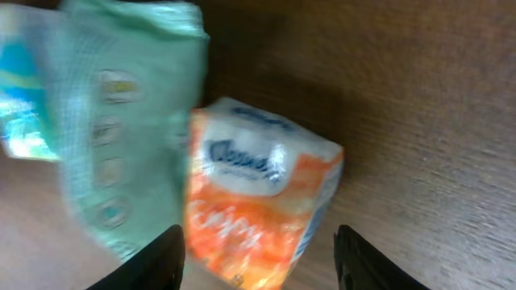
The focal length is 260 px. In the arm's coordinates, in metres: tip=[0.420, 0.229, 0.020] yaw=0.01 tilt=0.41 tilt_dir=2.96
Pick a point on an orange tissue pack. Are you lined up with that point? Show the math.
Orange tissue pack: pixel (260, 189)
Going straight down, the gripper lands at: (256, 237)
Gap right in the picture ≈ 0.000 m
Gap up in the picture ≈ 0.019 m
Picture right, in the arm's axes = (cos(yaw), sin(yaw)) = (cos(0.01), sin(0.01)) = (1.000, 0.010)
Picture up, in the arm's axes = (-sin(yaw), cos(yaw)) = (-0.010, 1.000)
Move = gap right × picture right + gap up × picture up = 0.000 × (1.000, 0.010) + 0.019 × (-0.010, 1.000) = (0.000, 0.019) m
New position = tip + move = (0.420, 0.229) + (0.000, 0.019) = (0.420, 0.248) m
Distance to move = √(0.000² + 0.019²) = 0.019 m
Lined up (within 0.02 m)? 0.019 < 0.02, so yes
